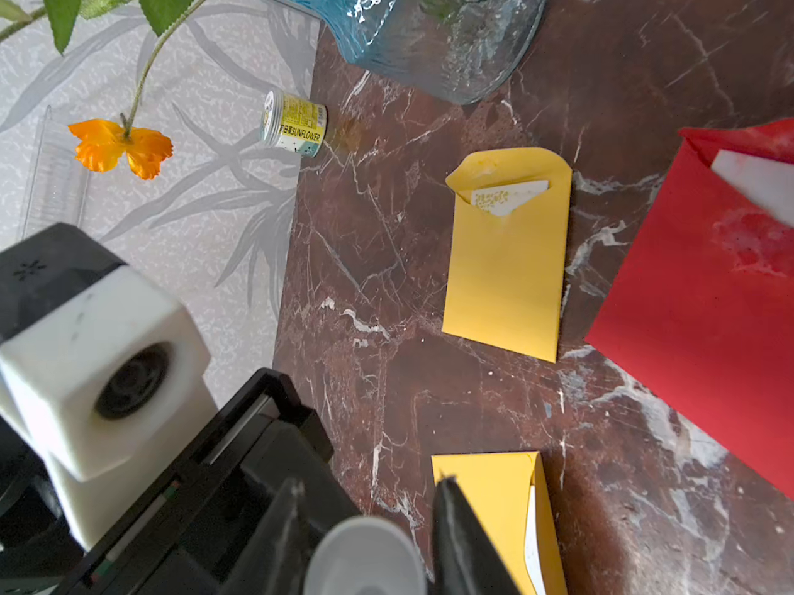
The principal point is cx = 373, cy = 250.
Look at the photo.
> Tell me the x, y and z of the small yellow envelope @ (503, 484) as seen from the camera, in mm, with x right, y down, z forward.
(90, 141, 277)
